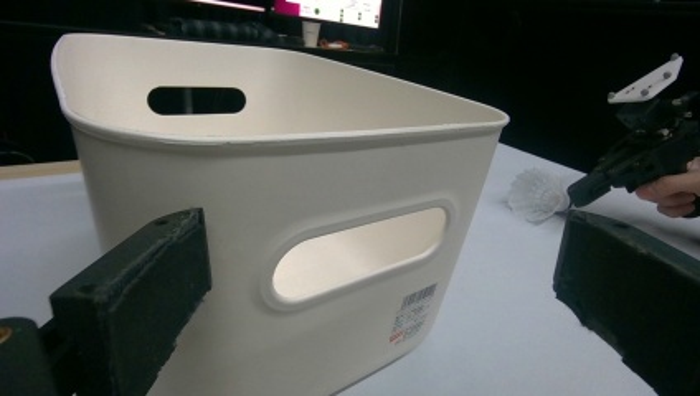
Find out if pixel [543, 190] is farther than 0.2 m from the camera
Yes.
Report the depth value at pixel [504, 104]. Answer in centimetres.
122 cm.
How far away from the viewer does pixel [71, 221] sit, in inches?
13 in.
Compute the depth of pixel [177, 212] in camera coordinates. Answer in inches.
4 in.
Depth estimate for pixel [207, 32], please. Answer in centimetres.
115 cm.
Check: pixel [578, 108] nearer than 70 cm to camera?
No.
